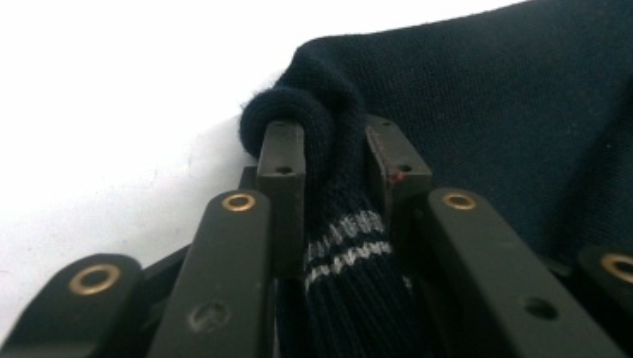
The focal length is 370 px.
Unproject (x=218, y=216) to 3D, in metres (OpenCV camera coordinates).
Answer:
(-0.019, 0.007, 0.073)

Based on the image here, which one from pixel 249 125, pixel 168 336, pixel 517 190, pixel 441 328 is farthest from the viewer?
pixel 517 190

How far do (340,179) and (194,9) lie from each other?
0.099 m

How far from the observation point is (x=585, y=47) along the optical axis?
0.178 meters

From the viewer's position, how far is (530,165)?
16.8 centimetres

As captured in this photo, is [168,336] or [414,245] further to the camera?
[414,245]

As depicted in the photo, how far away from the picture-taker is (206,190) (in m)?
0.137

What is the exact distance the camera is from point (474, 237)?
0.068 meters

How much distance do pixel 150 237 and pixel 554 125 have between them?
0.181 m

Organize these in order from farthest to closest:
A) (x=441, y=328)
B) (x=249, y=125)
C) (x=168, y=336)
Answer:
(x=249, y=125) → (x=441, y=328) → (x=168, y=336)

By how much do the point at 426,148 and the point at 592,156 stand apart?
9.1cm

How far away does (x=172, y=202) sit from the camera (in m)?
0.134

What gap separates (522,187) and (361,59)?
93 mm

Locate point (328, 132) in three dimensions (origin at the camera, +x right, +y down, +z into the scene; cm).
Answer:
(0.3, -1.4, 10.8)

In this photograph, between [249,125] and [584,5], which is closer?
[249,125]

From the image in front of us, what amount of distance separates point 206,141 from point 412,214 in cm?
8.6

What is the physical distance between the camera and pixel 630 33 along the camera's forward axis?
184mm

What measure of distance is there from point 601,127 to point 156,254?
0.207 m

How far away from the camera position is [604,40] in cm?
18.0

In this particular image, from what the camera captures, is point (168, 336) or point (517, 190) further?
point (517, 190)

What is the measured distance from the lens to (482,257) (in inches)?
2.49

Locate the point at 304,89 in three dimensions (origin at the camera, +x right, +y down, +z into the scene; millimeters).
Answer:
(-4, -28, 118)

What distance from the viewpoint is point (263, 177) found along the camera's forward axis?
0.083m
